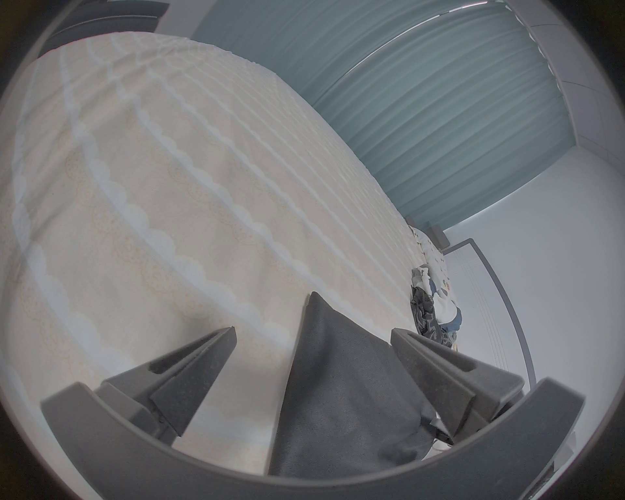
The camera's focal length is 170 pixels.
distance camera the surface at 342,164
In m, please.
0.579 meters.

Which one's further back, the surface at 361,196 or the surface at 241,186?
The surface at 361,196.

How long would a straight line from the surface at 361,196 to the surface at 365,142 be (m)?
1.033 meters.

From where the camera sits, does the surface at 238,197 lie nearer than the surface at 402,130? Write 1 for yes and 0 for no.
1

